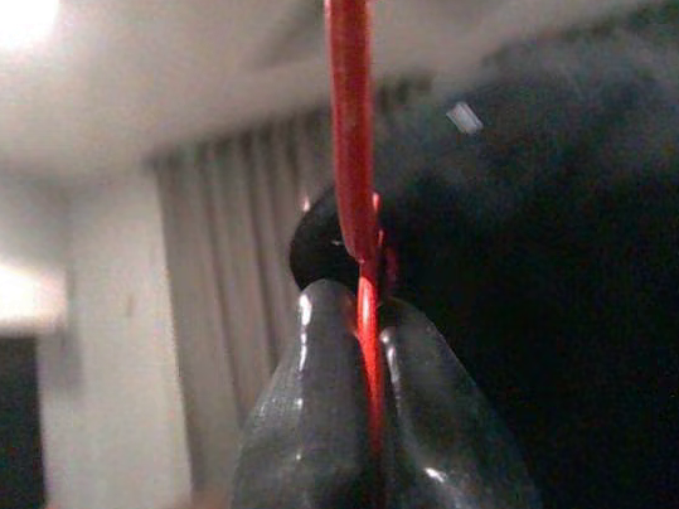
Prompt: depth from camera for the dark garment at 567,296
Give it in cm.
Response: 9.5cm or so.

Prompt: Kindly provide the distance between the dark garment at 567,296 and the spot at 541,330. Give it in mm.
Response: I get 8mm.

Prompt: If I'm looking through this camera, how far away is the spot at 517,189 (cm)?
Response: The camera is 9.8cm from the spot at 517,189.

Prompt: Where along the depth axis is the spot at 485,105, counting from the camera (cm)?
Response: The depth is 9.3cm.

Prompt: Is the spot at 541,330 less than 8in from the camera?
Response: Yes.

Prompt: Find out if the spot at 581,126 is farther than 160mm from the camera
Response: No.

